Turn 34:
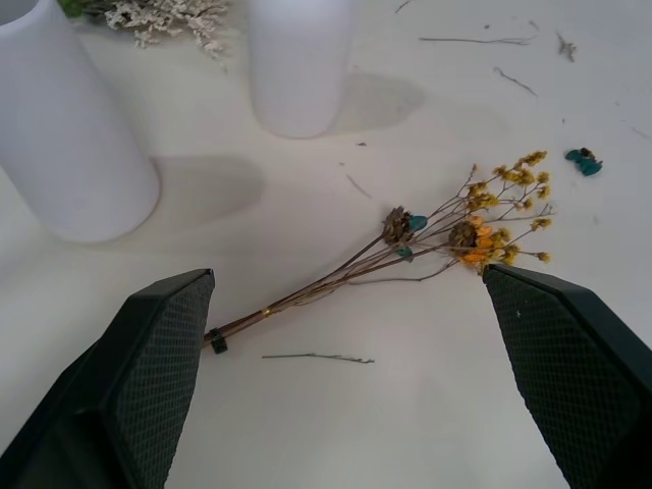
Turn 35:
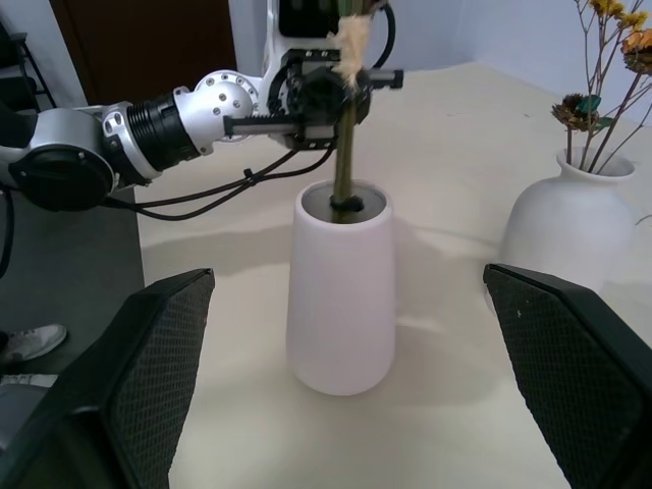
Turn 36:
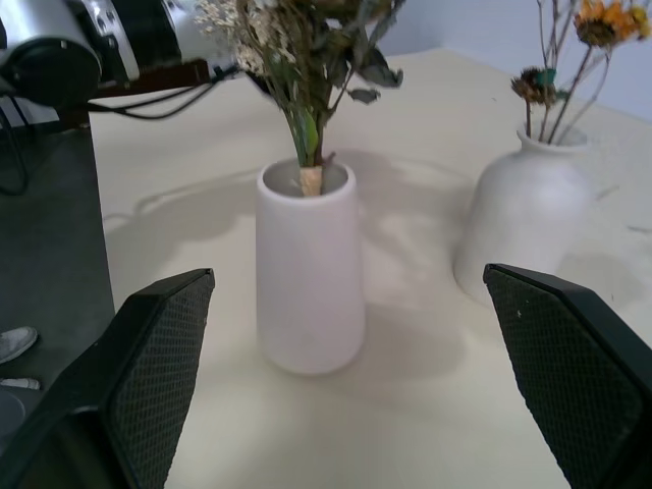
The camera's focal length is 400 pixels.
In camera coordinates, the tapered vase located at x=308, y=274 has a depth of 9.0 in.
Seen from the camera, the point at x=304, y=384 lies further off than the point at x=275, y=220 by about 2.3 in.
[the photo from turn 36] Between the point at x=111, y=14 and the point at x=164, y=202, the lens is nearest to the point at x=111, y=14.
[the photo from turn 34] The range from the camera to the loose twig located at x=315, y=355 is 9.7 in.
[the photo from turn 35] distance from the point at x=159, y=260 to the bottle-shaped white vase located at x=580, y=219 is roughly 13.9 in
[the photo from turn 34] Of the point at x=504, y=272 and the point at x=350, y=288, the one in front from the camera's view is the point at x=504, y=272.
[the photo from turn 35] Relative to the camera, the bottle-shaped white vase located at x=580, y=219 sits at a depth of 10.3 in.
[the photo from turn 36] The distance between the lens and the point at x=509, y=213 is 11.2 in.
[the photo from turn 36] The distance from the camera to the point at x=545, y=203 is 10.6 in.
